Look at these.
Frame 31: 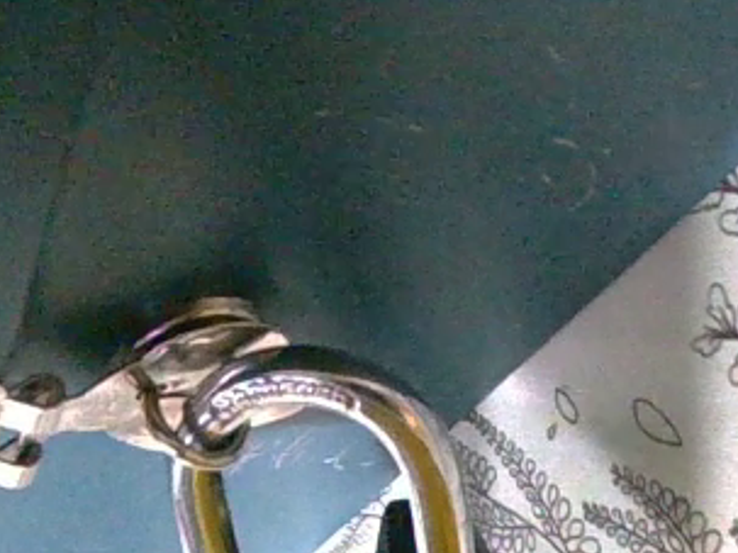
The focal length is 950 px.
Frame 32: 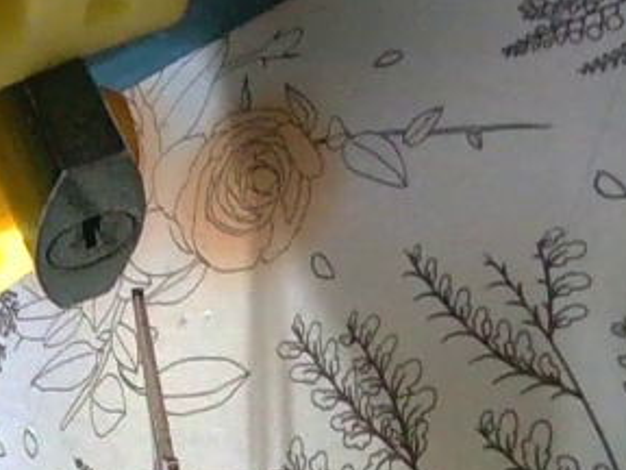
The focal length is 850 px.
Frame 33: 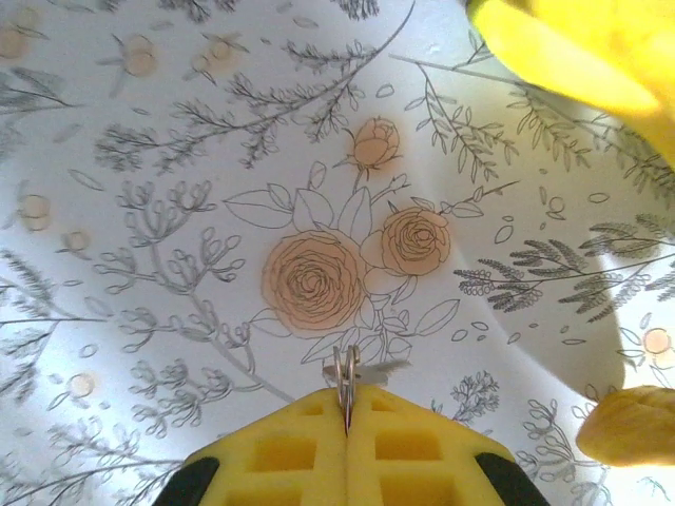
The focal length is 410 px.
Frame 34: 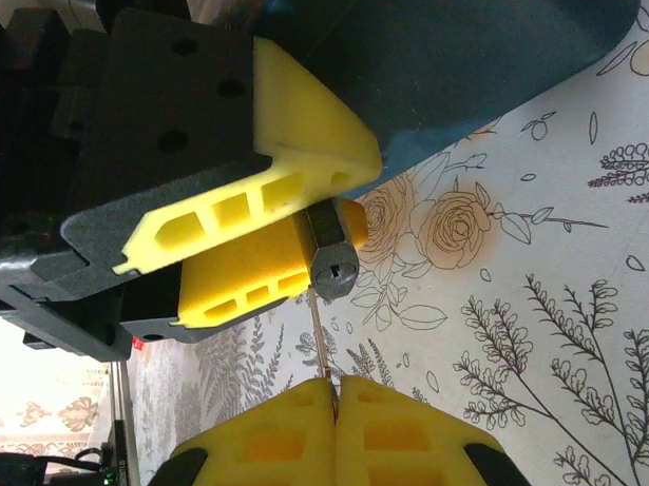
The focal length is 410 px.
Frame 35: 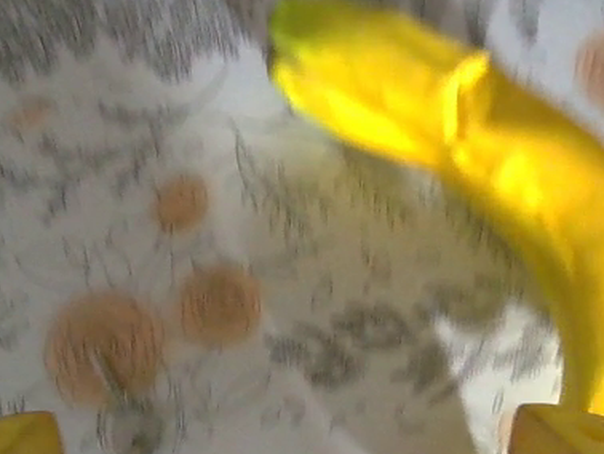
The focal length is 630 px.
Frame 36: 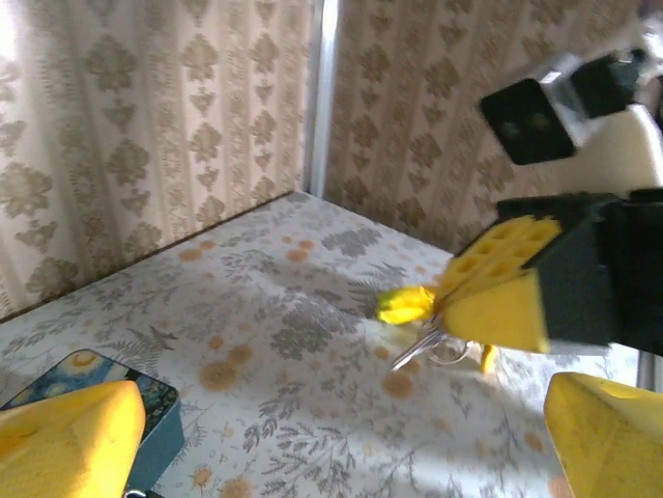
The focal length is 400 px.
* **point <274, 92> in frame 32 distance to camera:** 0.13 metres
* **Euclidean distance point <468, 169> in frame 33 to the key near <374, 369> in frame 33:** 0.08 metres
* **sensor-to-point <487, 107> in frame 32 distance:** 0.11 metres
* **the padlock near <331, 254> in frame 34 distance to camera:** 0.10 metres
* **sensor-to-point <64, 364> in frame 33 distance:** 0.15 metres
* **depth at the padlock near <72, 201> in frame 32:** 0.08 metres
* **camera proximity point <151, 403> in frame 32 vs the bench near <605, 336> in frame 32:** The bench near <605, 336> in frame 32
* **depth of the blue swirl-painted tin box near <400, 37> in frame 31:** 0.06 metres
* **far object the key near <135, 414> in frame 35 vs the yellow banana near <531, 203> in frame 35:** The key
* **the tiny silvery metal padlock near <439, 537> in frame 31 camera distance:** 0.08 metres
